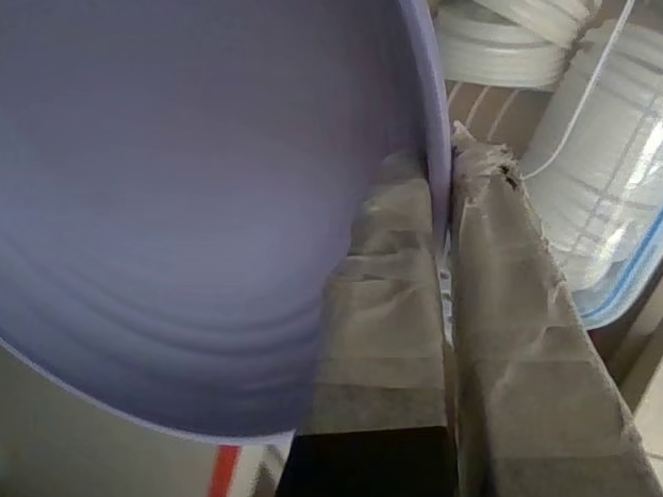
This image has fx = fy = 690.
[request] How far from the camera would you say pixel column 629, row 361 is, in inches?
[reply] 21.6
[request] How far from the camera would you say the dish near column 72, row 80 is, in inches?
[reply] 8.6
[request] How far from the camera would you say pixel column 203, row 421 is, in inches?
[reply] 7.8
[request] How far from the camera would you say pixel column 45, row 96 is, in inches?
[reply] 8.8
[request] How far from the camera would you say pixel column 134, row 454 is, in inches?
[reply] 12.6
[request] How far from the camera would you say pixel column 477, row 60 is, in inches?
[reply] 14.9
